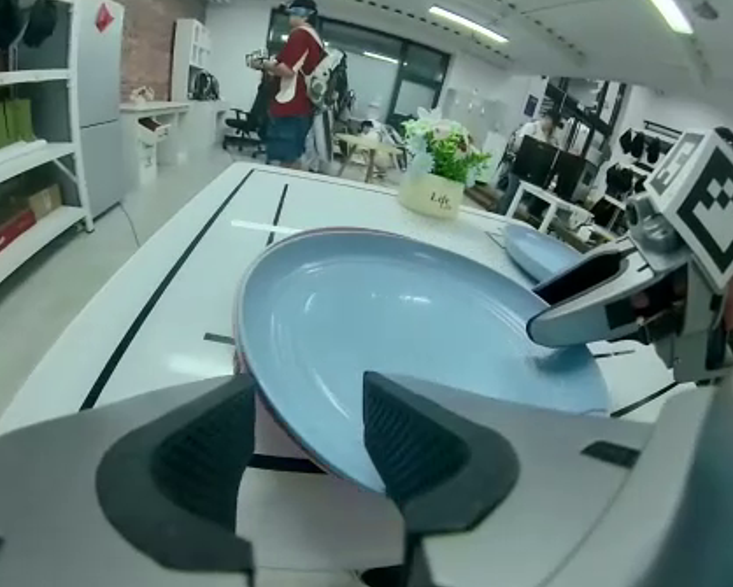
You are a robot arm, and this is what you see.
(1) What's the 3D distance the surface at (448, 307) to the surface at (195, 272)? A rough figure will do.
Solution: ~21 cm
(2) How far from the camera would you say the surface at (241, 42) is? A rough figure will do.
Solution: Around 294 cm.
(3) the surface at (300, 193) or the surface at (195, 272) nearer to camera
Solution: The surface at (195, 272).
(4) the surface at (148, 123) vs the surface at (67, 302), which is further away
Solution: The surface at (148, 123) is further.
(5) Depth to the surface at (525, 74), please. A rough figure will do.
Solution: The camera is 414 cm from the surface at (525, 74).
(6) Distance, the surface at (525, 74) to the surface at (241, 42)? A rough figure will do.
Solution: About 564 cm, straight-line.
(7) Find the depth of the surface at (448, 307). A rough figure will do.
Solution: Approximately 19 cm.
